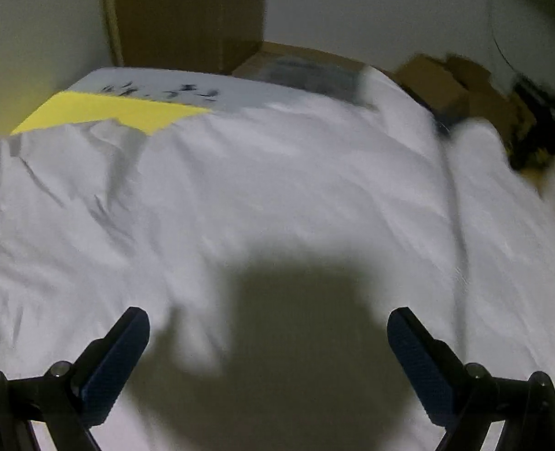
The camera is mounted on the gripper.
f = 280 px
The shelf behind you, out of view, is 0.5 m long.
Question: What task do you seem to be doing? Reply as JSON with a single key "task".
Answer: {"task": "handling or picking up white fabric"}

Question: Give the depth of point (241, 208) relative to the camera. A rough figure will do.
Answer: Around 0.18 m

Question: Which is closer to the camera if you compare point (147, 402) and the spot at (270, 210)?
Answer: Point (147, 402)

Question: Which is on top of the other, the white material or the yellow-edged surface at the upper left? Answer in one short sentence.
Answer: The white material is on top of the yellow-edged surface.

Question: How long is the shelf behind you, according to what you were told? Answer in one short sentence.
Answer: The shelf behind you is 0.5 m long.

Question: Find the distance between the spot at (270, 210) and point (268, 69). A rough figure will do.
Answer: Around 1.41 m

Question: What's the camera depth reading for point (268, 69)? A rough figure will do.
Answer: Around 1.33 m

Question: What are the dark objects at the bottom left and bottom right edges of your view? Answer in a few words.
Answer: Black gripper fingers

